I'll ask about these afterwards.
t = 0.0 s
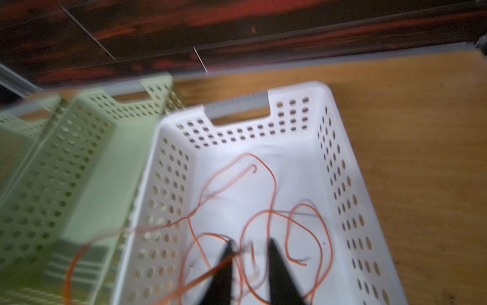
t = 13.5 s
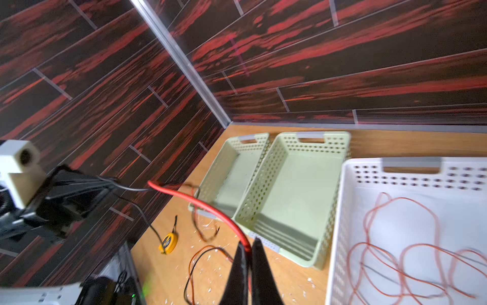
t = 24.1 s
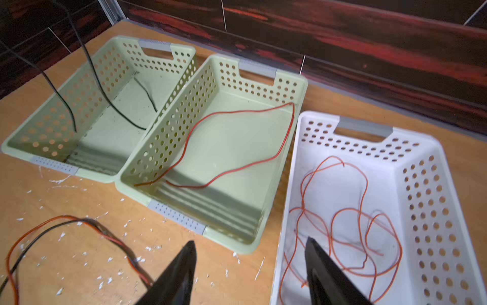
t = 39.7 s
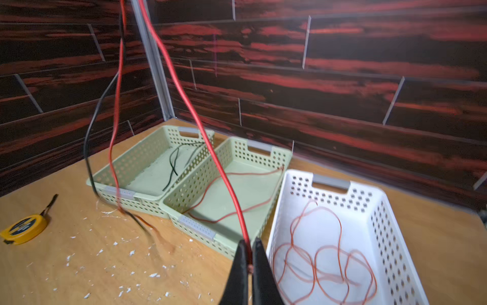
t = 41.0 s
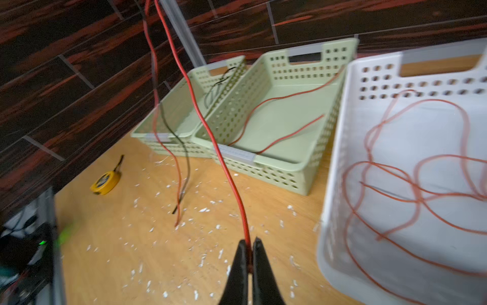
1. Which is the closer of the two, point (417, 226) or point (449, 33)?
Point (417, 226)
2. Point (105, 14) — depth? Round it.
58 centimetres
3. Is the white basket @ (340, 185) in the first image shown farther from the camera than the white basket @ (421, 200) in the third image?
No
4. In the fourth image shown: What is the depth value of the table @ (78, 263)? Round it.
33 centimetres
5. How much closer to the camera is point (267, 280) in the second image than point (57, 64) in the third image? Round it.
41 centimetres
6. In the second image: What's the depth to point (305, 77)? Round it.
51 centimetres
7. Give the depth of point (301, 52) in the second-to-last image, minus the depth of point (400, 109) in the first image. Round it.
22 centimetres
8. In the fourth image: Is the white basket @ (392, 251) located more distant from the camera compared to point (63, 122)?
No
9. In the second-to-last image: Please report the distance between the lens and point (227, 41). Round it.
56 centimetres
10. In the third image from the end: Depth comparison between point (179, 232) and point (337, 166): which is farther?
Point (337, 166)
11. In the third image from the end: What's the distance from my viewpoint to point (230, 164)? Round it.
33 centimetres
